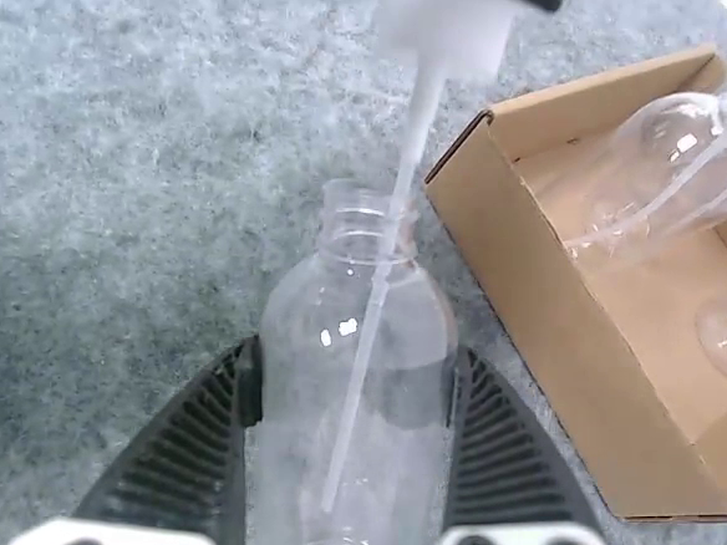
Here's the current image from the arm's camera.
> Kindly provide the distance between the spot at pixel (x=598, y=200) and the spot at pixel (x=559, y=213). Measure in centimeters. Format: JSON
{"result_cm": 2.6}
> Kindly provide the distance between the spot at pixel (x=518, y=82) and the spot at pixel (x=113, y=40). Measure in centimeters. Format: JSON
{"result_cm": 19.6}
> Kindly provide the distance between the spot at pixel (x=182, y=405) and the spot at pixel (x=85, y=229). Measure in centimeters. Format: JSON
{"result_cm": 10.4}
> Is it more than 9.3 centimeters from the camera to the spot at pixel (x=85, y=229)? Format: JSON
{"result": true}
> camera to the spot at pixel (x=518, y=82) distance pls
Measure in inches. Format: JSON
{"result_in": 11.7}
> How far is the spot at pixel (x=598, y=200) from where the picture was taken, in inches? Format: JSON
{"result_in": 10.5}
